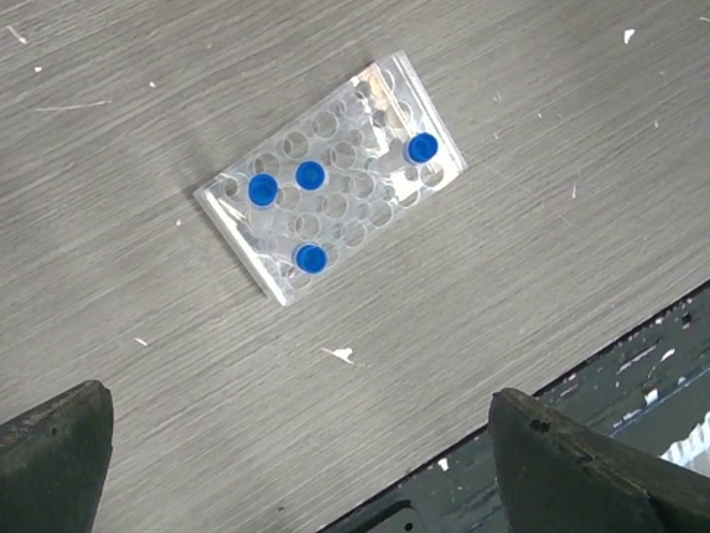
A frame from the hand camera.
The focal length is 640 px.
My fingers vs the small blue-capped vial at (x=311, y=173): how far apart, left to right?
Right by 0.4 centimetres.
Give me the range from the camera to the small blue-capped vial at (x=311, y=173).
28.5 centimetres.
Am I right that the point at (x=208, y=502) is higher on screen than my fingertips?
No.
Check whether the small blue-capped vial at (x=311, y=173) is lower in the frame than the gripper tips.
No.
